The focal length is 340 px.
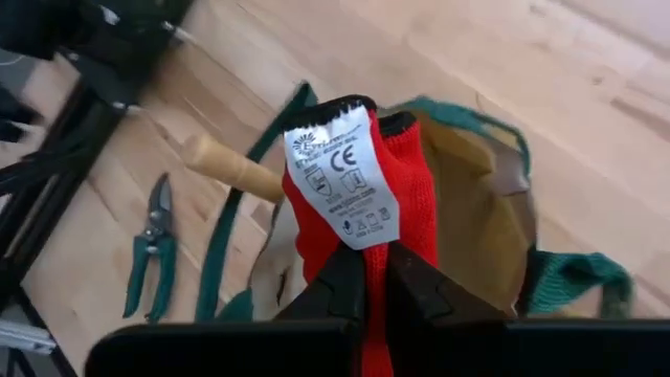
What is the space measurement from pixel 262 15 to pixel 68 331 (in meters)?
0.47

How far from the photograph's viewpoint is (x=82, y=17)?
32.6 centimetres

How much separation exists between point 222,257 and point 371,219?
12.7 cm

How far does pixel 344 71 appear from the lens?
0.32m

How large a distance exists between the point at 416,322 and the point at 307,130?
0.160 ft

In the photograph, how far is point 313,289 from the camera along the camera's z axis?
0.07m

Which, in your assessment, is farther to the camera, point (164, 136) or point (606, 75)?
point (164, 136)

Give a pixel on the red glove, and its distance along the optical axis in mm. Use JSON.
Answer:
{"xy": [361, 194], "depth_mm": 83}

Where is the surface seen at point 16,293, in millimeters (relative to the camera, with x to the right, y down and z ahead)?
(-460, 150, 470)

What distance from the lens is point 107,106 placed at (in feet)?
1.31

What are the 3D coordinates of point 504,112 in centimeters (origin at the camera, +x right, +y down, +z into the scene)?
(13.1, -6.0, 27.2)

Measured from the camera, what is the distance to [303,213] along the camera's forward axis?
0.325ft

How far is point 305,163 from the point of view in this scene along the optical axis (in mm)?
82

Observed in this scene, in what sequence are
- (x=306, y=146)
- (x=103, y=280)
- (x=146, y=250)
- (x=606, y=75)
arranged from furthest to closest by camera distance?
1. (x=103, y=280)
2. (x=146, y=250)
3. (x=606, y=75)
4. (x=306, y=146)

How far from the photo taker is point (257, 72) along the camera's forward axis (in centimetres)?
35.5

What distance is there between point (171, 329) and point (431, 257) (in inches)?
3.27

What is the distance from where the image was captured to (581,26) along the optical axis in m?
0.26

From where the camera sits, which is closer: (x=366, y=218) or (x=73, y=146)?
(x=366, y=218)
